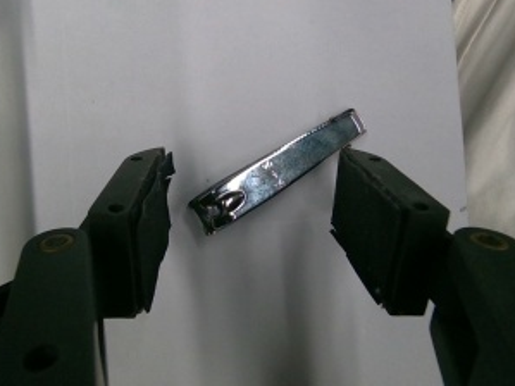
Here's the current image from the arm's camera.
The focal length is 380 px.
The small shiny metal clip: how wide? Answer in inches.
0.4 inches.
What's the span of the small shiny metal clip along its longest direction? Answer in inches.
2.2 inches.
